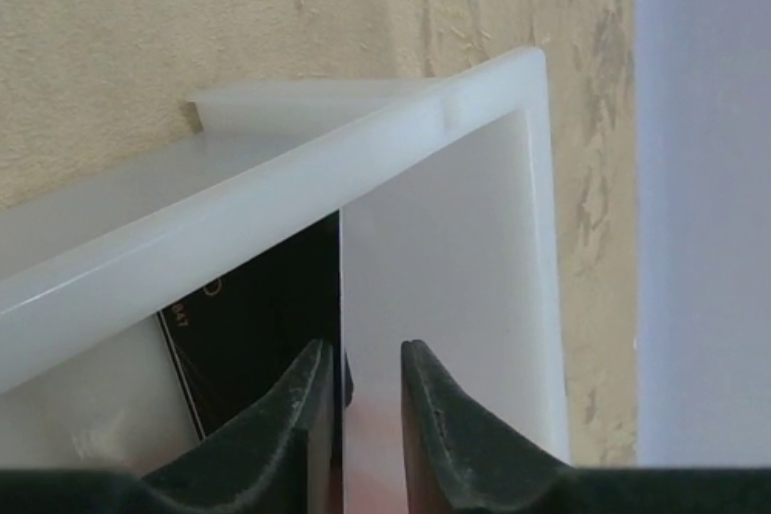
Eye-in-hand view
Would rotating the camera to the right push the white plastic bin at (170, 233) further from the centre of view? yes
If the white plastic bin at (170, 233) were nudged toward the picture's centre line, which way would it travel, right or left? right
